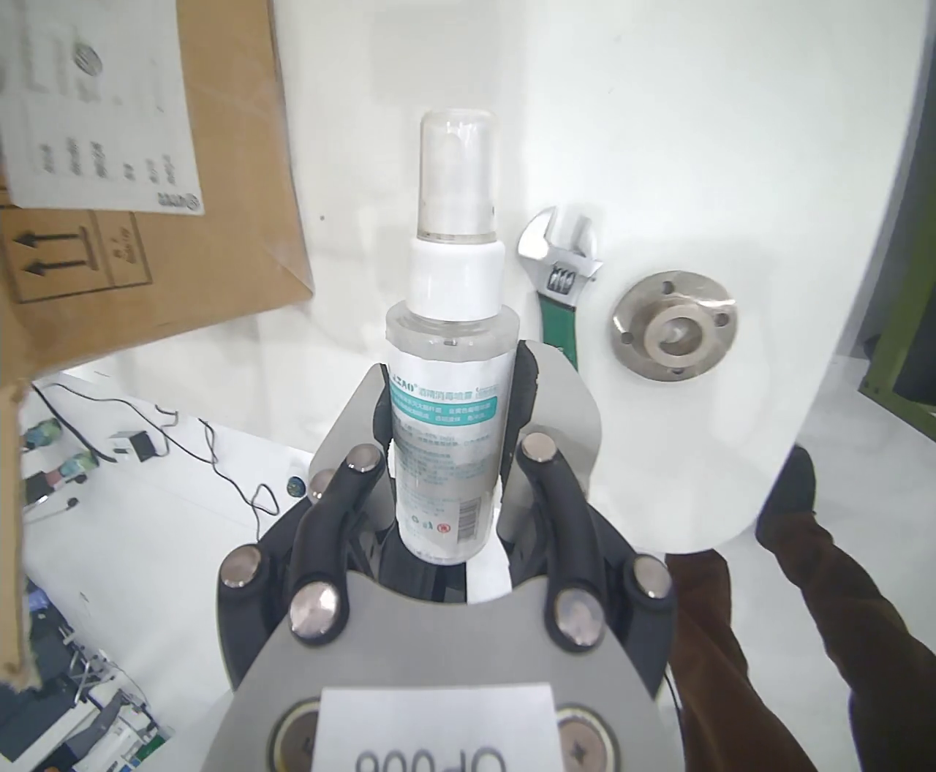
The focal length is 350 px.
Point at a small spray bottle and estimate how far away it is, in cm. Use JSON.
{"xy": [453, 336], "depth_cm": 9.2}
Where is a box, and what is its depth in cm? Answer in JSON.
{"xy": [151, 277], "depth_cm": 14.9}
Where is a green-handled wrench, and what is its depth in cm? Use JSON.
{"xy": [560, 266], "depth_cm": 17.7}
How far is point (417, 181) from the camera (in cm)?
19.6
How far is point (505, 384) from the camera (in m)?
0.104
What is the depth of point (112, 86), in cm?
12.6
